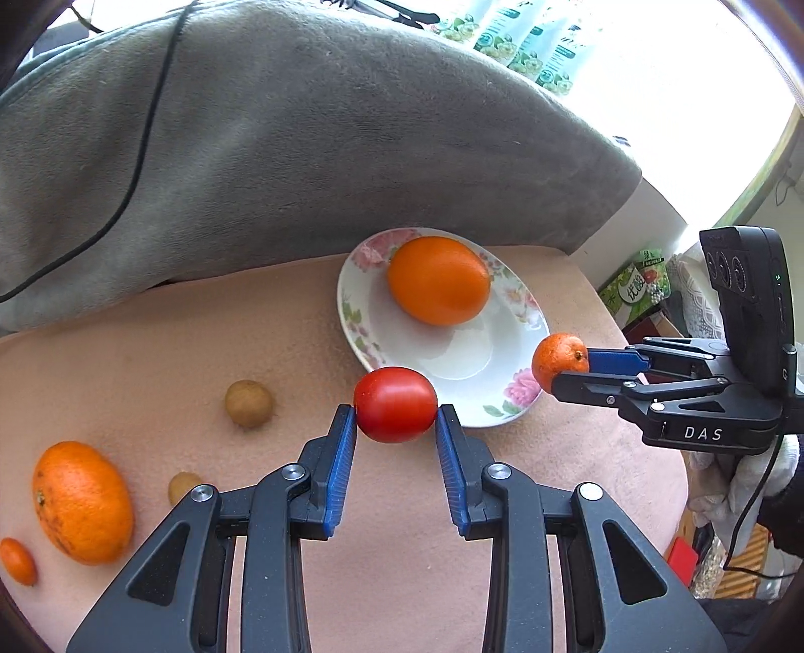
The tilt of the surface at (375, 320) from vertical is 64 deg.
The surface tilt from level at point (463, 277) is 34 deg.
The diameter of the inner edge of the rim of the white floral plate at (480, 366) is 0.165 meters.
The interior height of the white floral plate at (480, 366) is 0.025 meters.
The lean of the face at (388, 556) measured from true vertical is 90 deg.
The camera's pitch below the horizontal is 52 deg.
